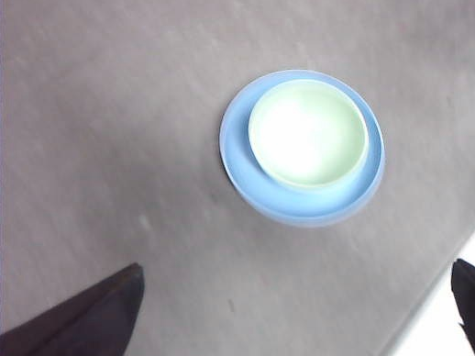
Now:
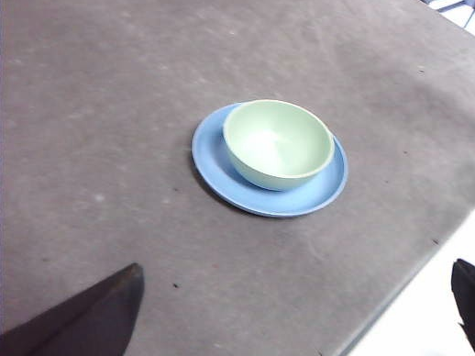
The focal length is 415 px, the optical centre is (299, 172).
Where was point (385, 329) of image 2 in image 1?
[427, 319]
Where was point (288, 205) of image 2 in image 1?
[327, 203]
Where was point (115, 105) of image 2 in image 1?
[131, 100]
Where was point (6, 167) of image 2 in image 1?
[47, 202]
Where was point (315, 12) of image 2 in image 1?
out of view
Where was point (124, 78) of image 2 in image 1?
[131, 59]
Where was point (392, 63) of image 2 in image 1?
out of view
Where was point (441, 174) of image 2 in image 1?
out of view
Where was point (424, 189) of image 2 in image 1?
[468, 148]
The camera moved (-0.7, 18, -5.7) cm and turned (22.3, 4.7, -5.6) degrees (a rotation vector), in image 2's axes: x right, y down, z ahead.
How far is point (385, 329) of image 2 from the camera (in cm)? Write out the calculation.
Same point in image 1: (427, 319)
Lens distortion: small
Corrected for the turn = (427, 319) rotated by (-22.3, -4.7, 5.6) degrees = (391, 551)
Parallax in y = 551 - 329 = 222 px
Pixels from centre = 551 - 172 = 379 px
Depth = (focal length * move down - pixels from centre * move ahead) / parallax = (415 * 18 - 379 * (-5.7)) / 222 = (7470 - (-2160.3)) / 222 = 9630.3 / 222 = 43.4 cm
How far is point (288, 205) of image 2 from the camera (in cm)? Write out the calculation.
Same point in image 1: (327, 203)
Lens distortion: small
Corrected for the turn = (327, 203) rotated by (-22.3, -4.7, 5.6) degrees = (282, 380)
Parallax in y = 380 - 205 = 175 px
Pixels from centre = 380 - 172 = 208 px
Depth = (focal length * move down - pixels from centre * move ahead) / parallax = (415 * 18 - 208 * (-5.7)) / 175 = (7470 - (-1185.6)) / 175 = 8655.6 / 175 = 49.5 cm
